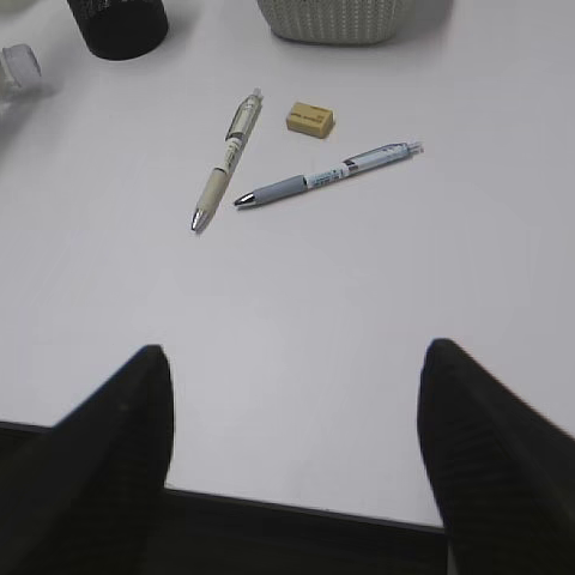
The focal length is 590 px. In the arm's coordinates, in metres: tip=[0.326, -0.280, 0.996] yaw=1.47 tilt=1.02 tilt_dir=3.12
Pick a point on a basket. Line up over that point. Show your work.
Basket: pixel (304, 20)
Spot straight below the gripper: (345, 545)
Error right in the picture ~ -0.010 m
Error up in the picture ~ 0.394 m
Picture right, in the arm's axes = (cos(yaw), sin(yaw)) = (cos(1.47), sin(1.47)) = (0.101, 0.995)
Picture up, in the arm's axes = (-sin(yaw), cos(yaw)) = (-0.995, 0.101)
Move = error right * picture right + error up * picture up = -0.010 * (0.101, 0.995) + 0.394 * (-0.995, 0.101) = (-0.393, 0.030) m
Target = tip + move = (0.326, -0.280) + (-0.393, 0.030) = (-0.067, -0.250) m
Distance to move = sqrt((-0.393)**2 + 0.030**2) = 0.394 m
Lined up before the move (within 0.02 m)? 0.394 >= 0.02, so no
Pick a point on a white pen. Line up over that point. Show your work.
White pen: pixel (248, 110)
Spot straight below the gripper: (345, 545)
Error right in the picture ~ -0.058 m
Error up in the picture ~ 0.314 m
Picture right, in the arm's axes = (cos(yaw), sin(yaw)) = (cos(1.47), sin(1.47)) = (0.101, 0.995)
Picture up, in the arm's axes = (-sin(yaw), cos(yaw)) = (-0.995, 0.101)
Move = error right * picture right + error up * picture up = -0.058 * (0.101, 0.995) + 0.314 * (-0.995, 0.101) = (-0.318, -0.026) m
Target = tip + move = (0.326, -0.280) + (-0.318, -0.026) = (0.008, -0.306) m
Distance to move = sqrt((-0.318)**2 + (-0.026)**2) = 0.319 m
Lined up before the move (within 0.02 m)? 0.319 >= 0.02, so no
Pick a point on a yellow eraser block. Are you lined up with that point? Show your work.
Yellow eraser block: pixel (313, 120)
Spot straight below the gripper: (345, 545)
Error right in the picture ~ -0.007 m
Error up in the picture ~ 0.293 m
Picture right, in the arm's axes = (cos(yaw), sin(yaw)) = (cos(1.47), sin(1.47)) = (0.101, 0.995)
Picture up, in the arm's axes = (-sin(yaw), cos(yaw)) = (-0.995, 0.101)
Move = error right * picture right + error up * picture up = -0.007 * (0.101, 0.995) + 0.293 * (-0.995, 0.101) = (-0.292, 0.023) m
Target = tip + move = (0.326, -0.280) + (-0.292, 0.023) = (0.034, -0.257) m
Distance to move = sqrt((-0.292)**2 + 0.023**2) = 0.293 m
Lined up (within 0.02 m)? 0.293 >= 0.02, so no
